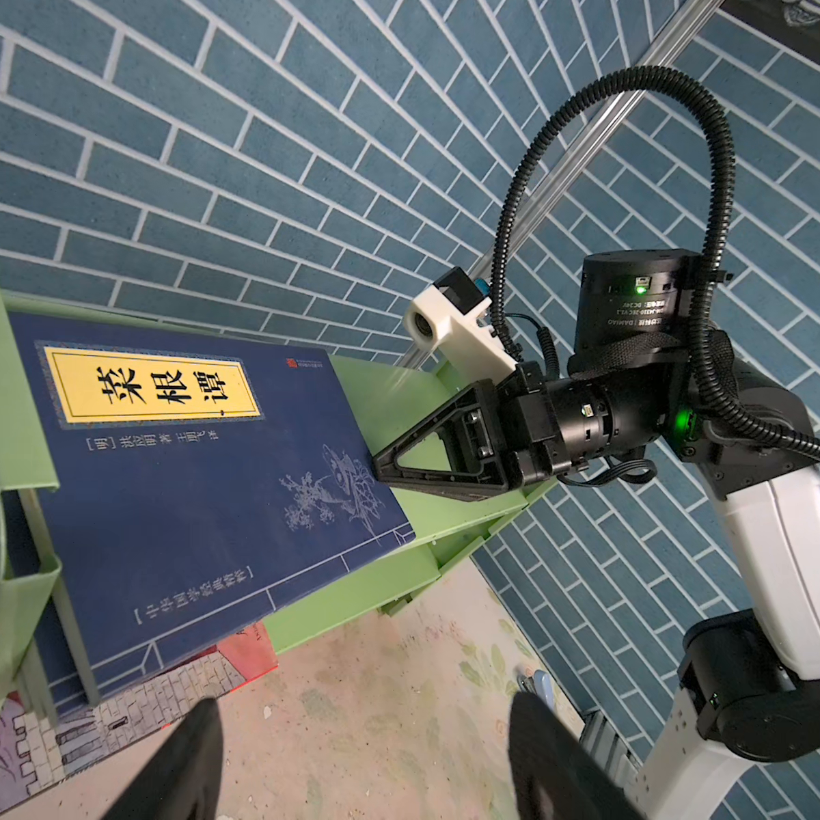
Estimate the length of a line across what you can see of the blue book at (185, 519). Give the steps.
Physical size ≈ 13.8 cm
Opposite edges: (89, 322), (239, 629)
Apparent size = √((239 − 89)² + (629 − 322)²) = 342 px
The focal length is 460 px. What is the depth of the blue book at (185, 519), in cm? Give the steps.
Depth = focal length × physical size / apparent size = 460 × 13.8 / 342 = 18.6 cm
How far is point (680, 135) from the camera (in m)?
0.72
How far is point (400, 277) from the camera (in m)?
0.79
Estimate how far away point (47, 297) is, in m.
0.47
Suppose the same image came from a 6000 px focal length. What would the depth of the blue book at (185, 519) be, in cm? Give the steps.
Depth = focal length × physical size / apparent size = 6000 × 13.8 / 342 = 242.1 cm
